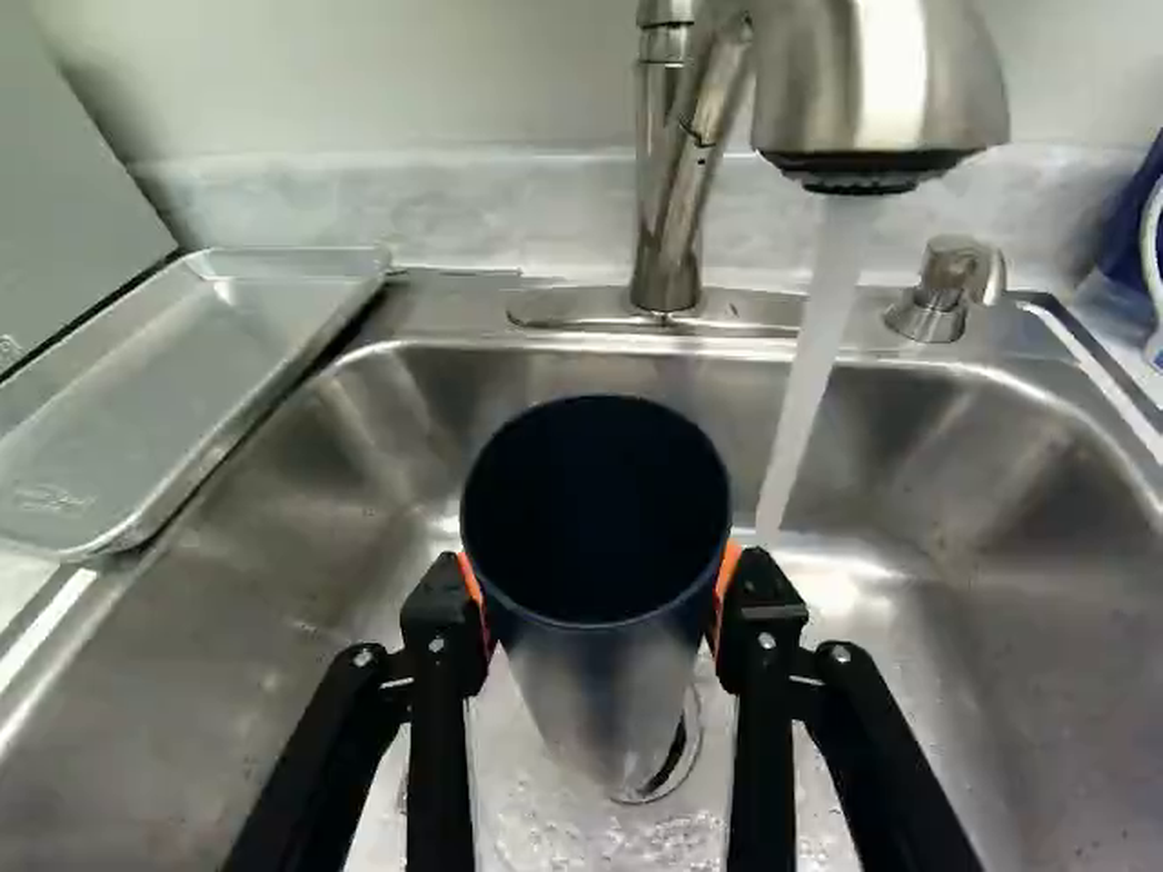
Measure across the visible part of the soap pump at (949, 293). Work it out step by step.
True size ≈ 7.4 cm
Edge pixels: (920, 342), (981, 243)
Size in the image = √((981 − 920)² + (342 − 243)²) = 116 px
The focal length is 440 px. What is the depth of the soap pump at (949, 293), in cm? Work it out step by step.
Distance from the camera = focal length × true size / size in the image = 440 × 7.4 / 116 = 28.1 cm
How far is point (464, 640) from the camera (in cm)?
12.4
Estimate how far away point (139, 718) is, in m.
0.222
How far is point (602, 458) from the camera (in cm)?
15.2
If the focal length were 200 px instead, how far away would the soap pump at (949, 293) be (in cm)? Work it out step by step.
Distance from the camera = focal length × true size / size in the image = 200 × 7.4 / 116 = 12.8 cm
